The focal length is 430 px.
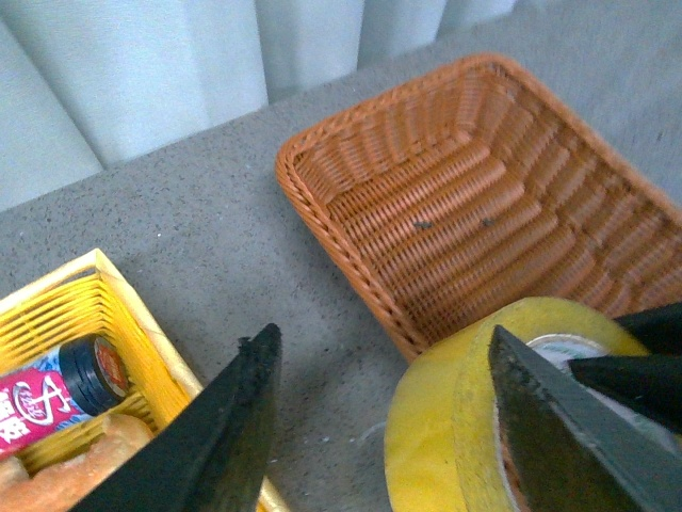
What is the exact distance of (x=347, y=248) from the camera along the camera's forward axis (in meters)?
0.28

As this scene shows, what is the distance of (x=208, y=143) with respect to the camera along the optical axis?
393 millimetres

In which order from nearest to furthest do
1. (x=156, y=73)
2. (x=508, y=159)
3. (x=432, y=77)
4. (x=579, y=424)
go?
(x=579, y=424) → (x=156, y=73) → (x=432, y=77) → (x=508, y=159)

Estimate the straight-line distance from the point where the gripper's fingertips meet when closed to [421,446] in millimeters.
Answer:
61

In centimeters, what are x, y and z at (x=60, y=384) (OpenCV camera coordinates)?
(-15.4, 6.7, 23.1)

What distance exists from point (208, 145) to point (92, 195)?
0.353ft

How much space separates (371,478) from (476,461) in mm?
171

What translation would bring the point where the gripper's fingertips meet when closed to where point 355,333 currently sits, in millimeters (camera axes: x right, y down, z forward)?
(1, 34, 218)

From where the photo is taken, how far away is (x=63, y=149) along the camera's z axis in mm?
332

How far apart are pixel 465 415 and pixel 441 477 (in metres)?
0.02

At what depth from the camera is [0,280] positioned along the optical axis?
313 mm

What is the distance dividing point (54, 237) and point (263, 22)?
0.828ft

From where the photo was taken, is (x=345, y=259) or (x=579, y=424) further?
(x=345, y=259)

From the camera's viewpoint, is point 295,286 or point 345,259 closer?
point 345,259

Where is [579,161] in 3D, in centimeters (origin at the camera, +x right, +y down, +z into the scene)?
(19.7, -8.4, 35.0)

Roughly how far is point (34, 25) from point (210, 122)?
151 mm

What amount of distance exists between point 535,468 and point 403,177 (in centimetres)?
32.0

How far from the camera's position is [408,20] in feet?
1.52

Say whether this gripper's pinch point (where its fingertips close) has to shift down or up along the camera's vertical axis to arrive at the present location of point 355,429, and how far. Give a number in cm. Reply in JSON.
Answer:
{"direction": "down", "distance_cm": 9.4}

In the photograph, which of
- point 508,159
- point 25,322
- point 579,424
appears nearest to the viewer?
point 579,424

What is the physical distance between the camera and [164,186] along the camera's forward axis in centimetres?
36.7

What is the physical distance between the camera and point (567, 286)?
1.120 feet

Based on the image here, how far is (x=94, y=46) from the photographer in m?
0.29

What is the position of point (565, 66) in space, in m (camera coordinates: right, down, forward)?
(0.261, -0.228, 0.491)

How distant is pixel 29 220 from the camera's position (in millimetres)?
339

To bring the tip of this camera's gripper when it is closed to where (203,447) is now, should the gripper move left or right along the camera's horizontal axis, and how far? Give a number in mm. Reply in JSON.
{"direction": "left", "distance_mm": 31}
